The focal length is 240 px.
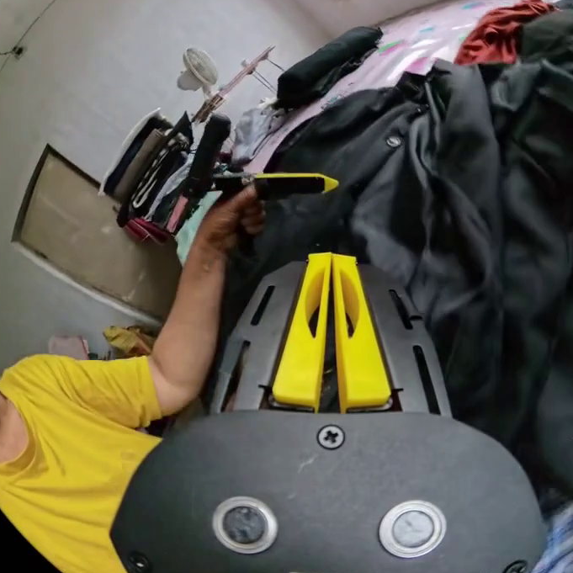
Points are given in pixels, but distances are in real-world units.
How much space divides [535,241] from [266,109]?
56.39 inches

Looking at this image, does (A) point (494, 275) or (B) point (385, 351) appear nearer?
(B) point (385, 351)

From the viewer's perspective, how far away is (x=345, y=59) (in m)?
0.745

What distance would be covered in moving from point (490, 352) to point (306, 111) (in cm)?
108.2

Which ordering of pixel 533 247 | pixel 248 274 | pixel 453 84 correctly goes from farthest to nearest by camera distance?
pixel 248 274, pixel 453 84, pixel 533 247

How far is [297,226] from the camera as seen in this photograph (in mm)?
459

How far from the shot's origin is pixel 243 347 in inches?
3.01

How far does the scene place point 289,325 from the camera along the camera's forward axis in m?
0.081

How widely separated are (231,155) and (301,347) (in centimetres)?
146.8

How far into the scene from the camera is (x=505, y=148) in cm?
16.7

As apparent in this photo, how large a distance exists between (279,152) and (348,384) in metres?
0.663

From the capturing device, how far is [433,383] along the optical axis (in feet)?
0.192

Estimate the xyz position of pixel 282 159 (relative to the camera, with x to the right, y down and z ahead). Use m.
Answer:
(-0.020, -0.339, 0.582)

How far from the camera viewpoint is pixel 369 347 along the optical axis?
7.1cm

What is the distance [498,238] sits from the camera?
0.160 meters

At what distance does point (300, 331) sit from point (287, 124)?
1151 millimetres

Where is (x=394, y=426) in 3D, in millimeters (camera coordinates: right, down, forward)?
(23, 33, 46)

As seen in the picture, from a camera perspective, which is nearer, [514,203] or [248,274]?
[514,203]

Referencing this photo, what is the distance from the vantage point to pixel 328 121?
1.564 ft

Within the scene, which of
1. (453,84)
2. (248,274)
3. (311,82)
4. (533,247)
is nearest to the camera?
(533,247)

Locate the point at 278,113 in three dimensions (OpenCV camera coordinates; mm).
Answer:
(-69, -866, 1001)

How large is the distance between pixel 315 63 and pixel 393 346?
1.212 meters

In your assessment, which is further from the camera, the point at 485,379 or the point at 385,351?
the point at 485,379
